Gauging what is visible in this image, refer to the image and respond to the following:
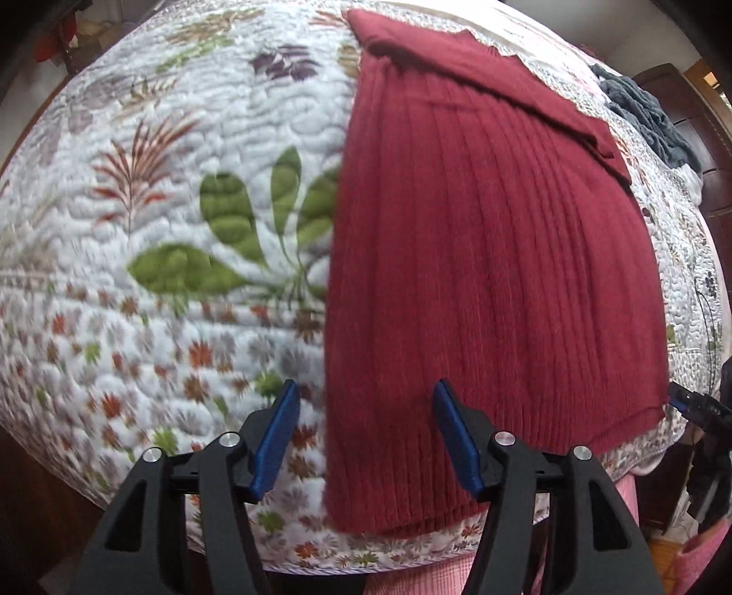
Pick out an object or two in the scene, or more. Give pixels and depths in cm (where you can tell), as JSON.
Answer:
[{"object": "dark grey garment", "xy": [649, 115]}, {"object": "quilt", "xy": [183, 206], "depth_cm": 12.0}, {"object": "sweater", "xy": [494, 275], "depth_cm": 15.2}, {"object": "sleeve", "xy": [503, 87], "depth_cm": 21.8}]

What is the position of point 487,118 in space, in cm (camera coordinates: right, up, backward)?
(11.2, 17.8, -19.7)

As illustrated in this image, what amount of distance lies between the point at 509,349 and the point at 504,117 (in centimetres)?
23.6

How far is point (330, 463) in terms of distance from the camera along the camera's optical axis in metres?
0.115

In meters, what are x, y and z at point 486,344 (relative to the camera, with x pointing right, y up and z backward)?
(0.065, -0.018, -0.141)

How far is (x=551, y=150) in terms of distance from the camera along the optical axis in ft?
0.727

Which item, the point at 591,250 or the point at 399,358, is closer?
the point at 399,358

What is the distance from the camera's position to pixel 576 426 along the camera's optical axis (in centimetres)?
14.3

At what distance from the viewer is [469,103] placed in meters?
0.197

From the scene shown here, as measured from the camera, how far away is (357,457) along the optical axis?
0.116 meters

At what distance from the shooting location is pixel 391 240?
0.452 feet

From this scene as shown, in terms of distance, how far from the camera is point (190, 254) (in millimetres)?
117

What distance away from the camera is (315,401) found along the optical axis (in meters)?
0.119

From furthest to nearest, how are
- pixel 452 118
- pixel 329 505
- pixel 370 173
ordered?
1. pixel 452 118
2. pixel 370 173
3. pixel 329 505

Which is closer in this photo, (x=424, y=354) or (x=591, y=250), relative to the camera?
(x=424, y=354)

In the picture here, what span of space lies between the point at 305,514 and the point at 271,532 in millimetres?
21

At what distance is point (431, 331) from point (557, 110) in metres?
0.388

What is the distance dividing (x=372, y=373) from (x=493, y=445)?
6.5 centimetres
